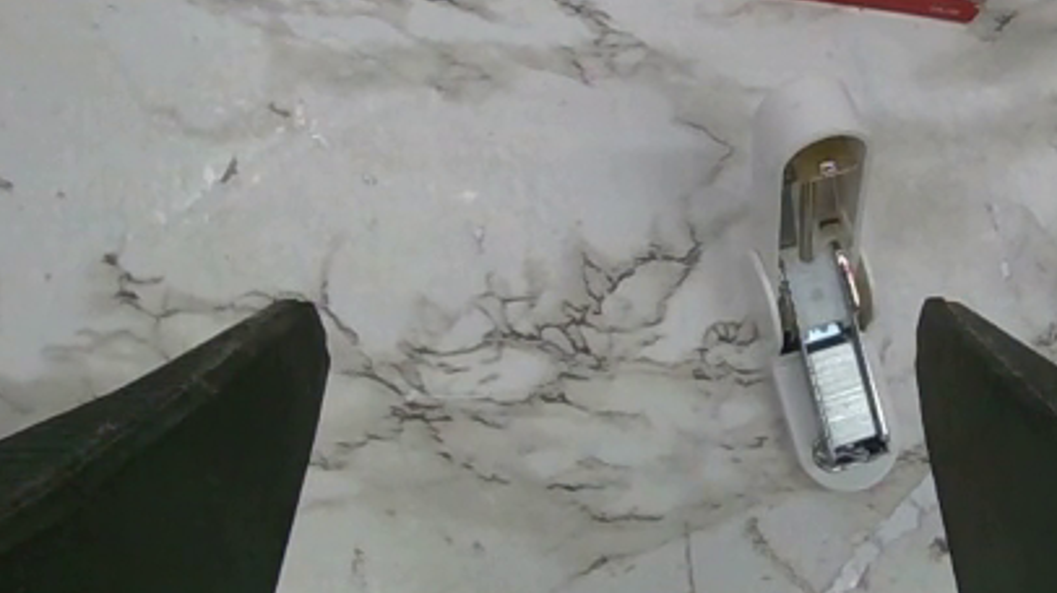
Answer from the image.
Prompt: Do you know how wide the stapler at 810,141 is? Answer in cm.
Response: 2.9 centimetres

